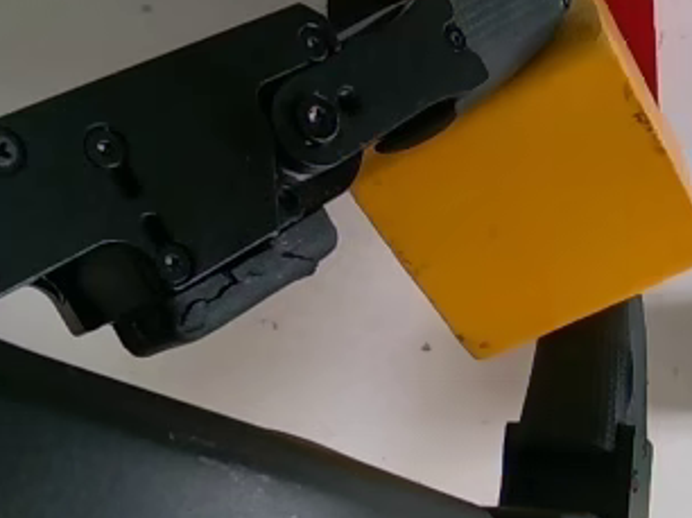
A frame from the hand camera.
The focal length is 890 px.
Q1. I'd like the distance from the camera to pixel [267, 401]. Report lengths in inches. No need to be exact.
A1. 11

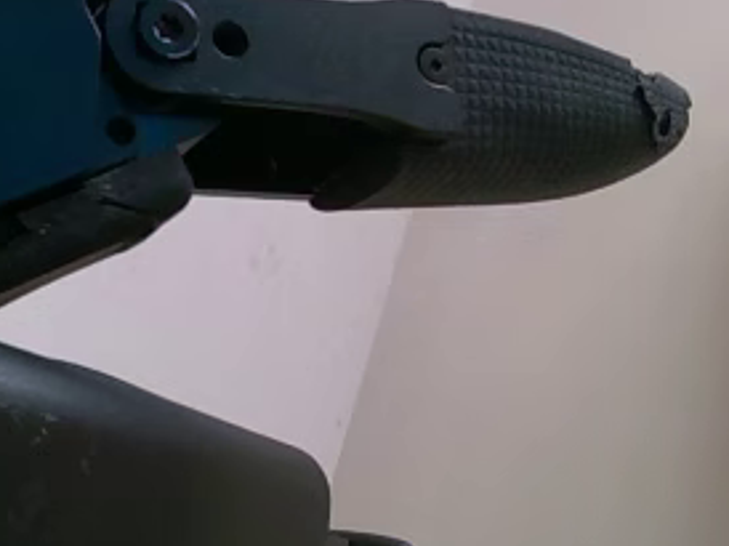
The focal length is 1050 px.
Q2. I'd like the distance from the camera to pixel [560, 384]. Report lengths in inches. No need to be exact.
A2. 28

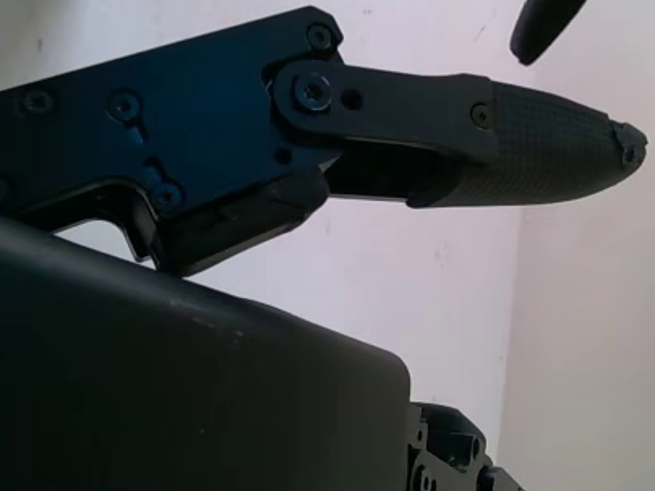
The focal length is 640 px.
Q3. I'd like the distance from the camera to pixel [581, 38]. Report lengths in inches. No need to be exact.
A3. 32

